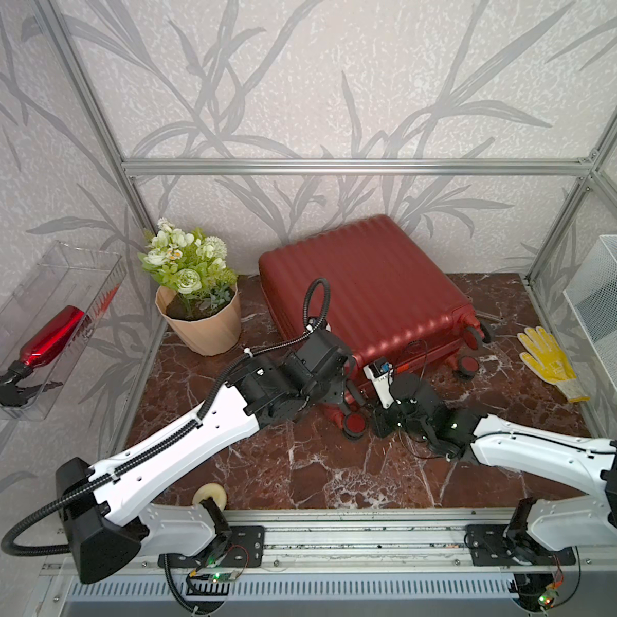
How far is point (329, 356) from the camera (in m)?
0.53
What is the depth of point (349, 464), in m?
0.86
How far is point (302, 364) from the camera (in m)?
0.53
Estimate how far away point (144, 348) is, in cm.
111.4
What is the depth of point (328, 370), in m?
0.54
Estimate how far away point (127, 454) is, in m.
0.42
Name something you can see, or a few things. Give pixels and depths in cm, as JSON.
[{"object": "green white artificial flowers", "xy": [203, 281], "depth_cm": 86.2}, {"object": "beige slotted plastic scoop", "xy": [487, 300], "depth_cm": 117.8}]
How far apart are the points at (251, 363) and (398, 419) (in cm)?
33.0
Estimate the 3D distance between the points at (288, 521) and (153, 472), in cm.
48.7
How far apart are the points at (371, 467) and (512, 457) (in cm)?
38.6
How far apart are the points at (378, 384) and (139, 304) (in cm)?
75.8
